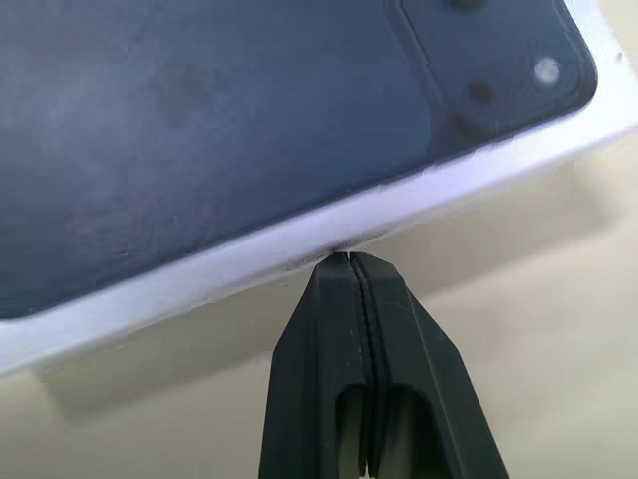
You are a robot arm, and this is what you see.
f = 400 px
Next: depth of the spot at [340, 67] minus depth of the spot at [387, 347]. Answer in mm.
27mm

In this picture, how far from the camera is the spot at [476, 166] in mm?
90mm

How far does the spot at [541, 300] lie from the point of view of this shot in mm?
120mm

